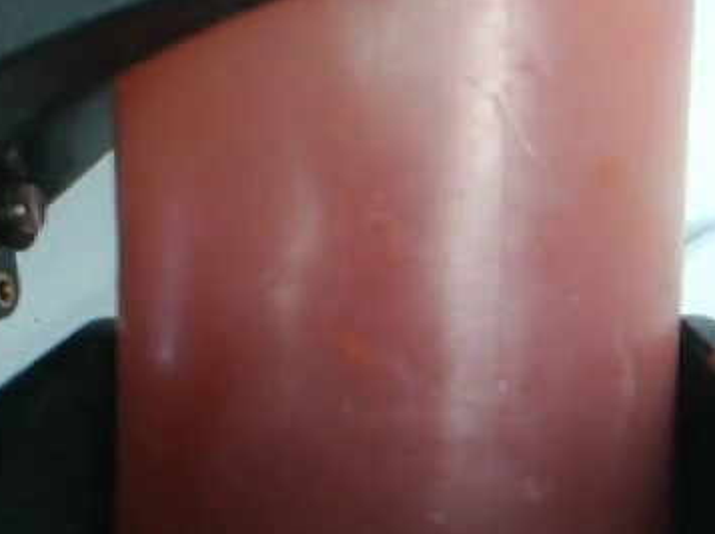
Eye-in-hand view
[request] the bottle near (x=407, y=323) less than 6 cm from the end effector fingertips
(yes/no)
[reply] yes
